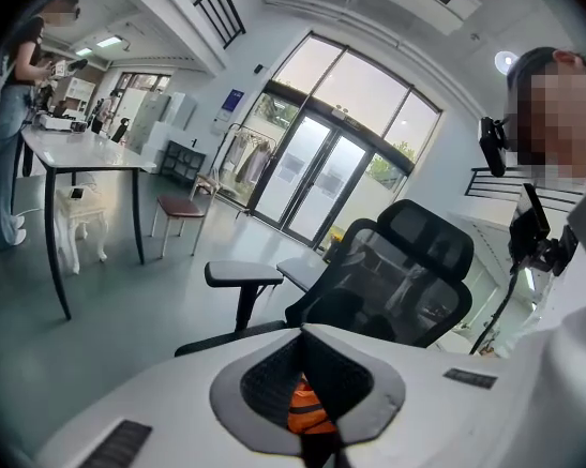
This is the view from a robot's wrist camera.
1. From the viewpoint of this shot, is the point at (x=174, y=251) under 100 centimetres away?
Nope
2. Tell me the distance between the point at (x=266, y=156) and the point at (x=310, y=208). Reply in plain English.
Best guess: 132 centimetres.
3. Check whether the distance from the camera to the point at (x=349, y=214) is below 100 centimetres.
Nope
